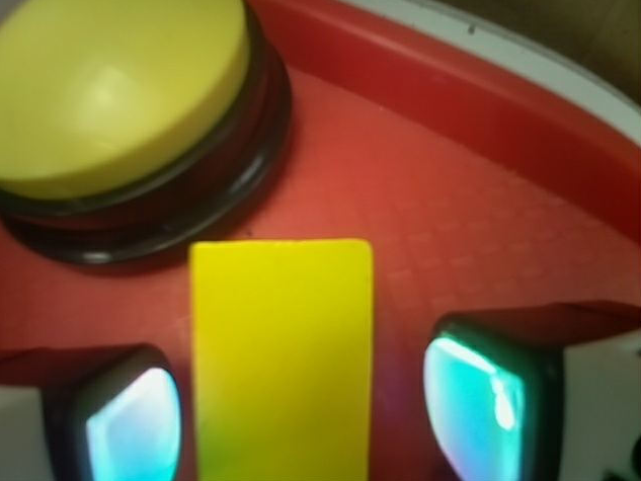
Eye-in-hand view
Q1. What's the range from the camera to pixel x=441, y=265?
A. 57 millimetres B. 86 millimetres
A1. B.

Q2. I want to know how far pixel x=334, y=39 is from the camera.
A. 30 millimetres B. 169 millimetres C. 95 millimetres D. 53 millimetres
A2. C.

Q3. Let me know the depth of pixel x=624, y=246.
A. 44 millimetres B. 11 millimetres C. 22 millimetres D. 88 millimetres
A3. D.

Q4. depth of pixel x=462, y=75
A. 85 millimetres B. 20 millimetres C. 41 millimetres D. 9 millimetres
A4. A.

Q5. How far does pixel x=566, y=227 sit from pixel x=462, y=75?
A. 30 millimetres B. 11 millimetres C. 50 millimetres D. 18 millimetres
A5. C.

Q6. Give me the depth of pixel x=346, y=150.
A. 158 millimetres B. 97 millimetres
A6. B.

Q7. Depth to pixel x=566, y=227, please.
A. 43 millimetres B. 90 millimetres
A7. B.

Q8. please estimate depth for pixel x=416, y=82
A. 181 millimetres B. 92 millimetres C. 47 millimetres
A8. B.

